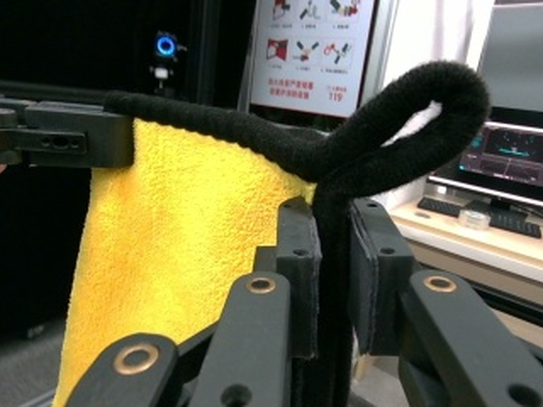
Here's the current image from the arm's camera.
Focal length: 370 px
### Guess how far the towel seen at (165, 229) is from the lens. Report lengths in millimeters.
I'd say 157 mm.

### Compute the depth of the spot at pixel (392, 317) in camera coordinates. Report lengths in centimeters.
I'd say 7.9 cm.

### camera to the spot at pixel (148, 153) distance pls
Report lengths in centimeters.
I'd say 16.5 cm.

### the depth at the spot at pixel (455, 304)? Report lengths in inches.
That's 2.5 in.

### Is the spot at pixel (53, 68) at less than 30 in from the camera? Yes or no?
no

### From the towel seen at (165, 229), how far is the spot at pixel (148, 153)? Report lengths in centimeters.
I get 3.5 cm.

